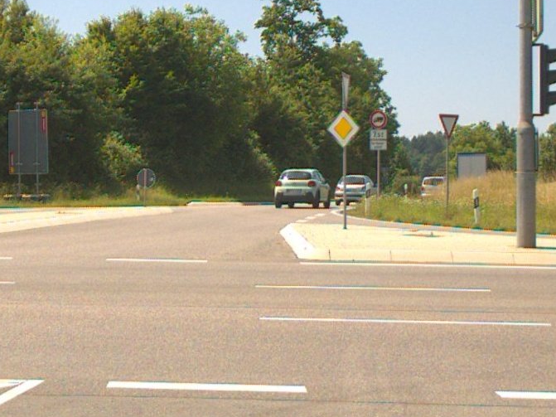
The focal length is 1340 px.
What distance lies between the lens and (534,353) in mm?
12149

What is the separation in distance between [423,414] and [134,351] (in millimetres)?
3340

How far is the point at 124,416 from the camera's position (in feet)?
28.4

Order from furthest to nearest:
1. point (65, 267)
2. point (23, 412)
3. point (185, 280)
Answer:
1. point (65, 267)
2. point (185, 280)
3. point (23, 412)

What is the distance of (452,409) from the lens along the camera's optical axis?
932 centimetres

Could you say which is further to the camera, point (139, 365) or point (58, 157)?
point (58, 157)

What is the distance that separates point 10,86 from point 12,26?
10409mm

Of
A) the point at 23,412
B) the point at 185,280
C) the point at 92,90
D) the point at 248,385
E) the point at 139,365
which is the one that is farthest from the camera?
the point at 92,90

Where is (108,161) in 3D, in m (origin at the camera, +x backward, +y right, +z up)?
(-76.32, -9.75, 2.58)

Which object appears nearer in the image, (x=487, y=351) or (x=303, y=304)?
(x=487, y=351)

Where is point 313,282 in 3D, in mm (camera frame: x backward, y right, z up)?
(-17992, 468, -939)

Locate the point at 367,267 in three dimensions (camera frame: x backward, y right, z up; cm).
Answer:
(-2075, 137, -86)

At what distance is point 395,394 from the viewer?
32.1ft

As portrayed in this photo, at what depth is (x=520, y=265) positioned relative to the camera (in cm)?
2155

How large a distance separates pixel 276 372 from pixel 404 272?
963 centimetres

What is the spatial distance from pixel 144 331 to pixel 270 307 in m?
2.50

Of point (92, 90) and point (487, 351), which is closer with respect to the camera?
point (487, 351)

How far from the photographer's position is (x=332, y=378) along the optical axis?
10.5 metres

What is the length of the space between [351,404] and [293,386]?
78cm

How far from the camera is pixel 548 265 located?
70.8ft

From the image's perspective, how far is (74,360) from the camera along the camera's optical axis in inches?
435

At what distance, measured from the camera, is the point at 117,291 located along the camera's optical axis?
655 inches

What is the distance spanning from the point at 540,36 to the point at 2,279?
428 inches
